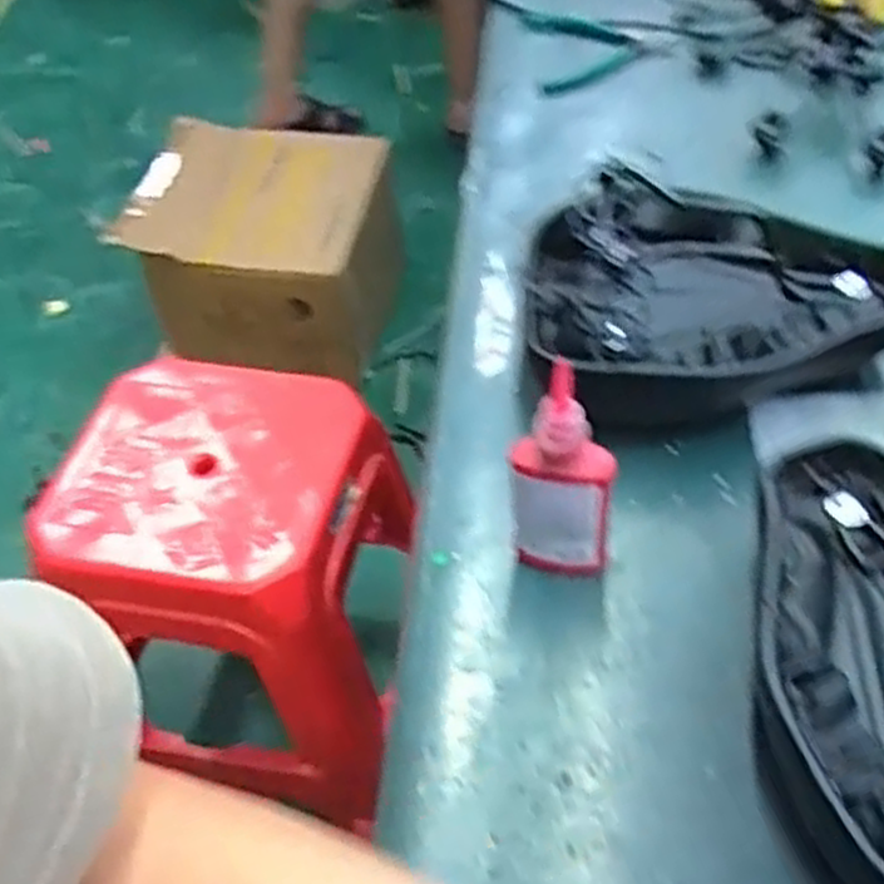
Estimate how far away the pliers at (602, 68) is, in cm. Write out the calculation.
Edges: (526, 24), (662, 51)
Physical size across the line of sight ≈ 13.8 cm
Apparent size = √((662 − 526)² + (51 − 24)²) = 139 px
Focal length ≈ 960 px
Depth = focal length × physical size ÷ apparent size = 960 × 13.8 ÷ 139 = 95.3 cm
